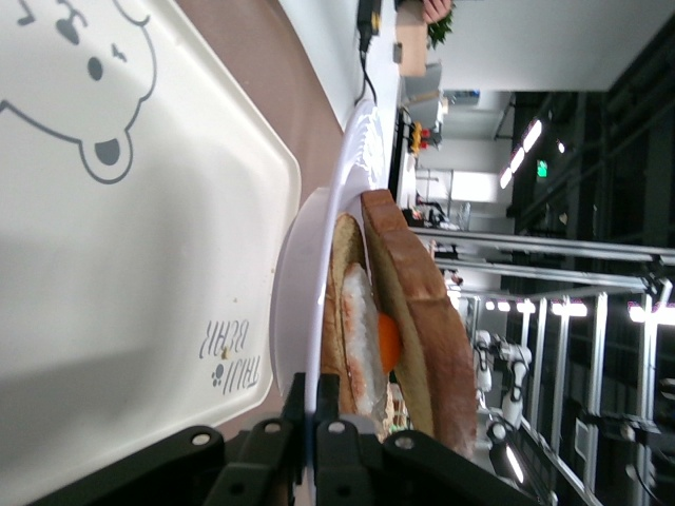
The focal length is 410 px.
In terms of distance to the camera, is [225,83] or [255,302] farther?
[255,302]

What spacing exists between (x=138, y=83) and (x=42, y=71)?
58 millimetres

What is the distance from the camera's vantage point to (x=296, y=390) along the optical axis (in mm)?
146

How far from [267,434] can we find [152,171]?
0.613 feet

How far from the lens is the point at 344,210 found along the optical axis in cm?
21.9

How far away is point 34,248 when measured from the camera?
175mm

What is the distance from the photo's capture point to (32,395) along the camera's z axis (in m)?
0.18

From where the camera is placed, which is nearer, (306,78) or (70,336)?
(70,336)

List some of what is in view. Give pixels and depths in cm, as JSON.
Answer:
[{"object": "fried egg", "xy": [386, 346], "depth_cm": 19.2}, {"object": "top slice", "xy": [417, 315], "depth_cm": 16.6}, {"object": "tray", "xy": [127, 264], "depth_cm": 23.0}]

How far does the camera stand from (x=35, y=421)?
18.3 centimetres

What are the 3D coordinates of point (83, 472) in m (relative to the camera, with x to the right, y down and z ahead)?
(-0.135, 0.113, 0.212)

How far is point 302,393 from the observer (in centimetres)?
14.3

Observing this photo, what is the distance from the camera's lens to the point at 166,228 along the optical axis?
0.26 meters

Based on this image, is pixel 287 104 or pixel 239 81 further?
pixel 287 104

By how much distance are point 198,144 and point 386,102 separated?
3.566ft

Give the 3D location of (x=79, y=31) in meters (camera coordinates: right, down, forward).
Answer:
(-0.120, -0.104, 0.187)

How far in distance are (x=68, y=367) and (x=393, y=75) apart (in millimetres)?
1394

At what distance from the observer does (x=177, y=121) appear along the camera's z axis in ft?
0.86
